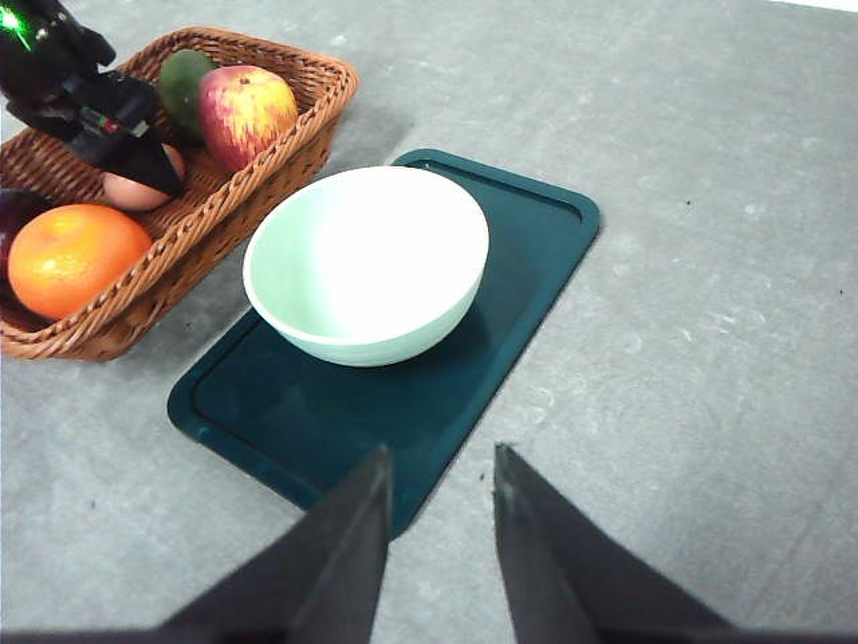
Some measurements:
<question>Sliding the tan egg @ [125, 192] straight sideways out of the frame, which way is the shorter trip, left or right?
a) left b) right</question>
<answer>a</answer>
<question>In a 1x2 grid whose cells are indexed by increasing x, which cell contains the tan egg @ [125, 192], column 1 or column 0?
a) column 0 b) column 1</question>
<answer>a</answer>
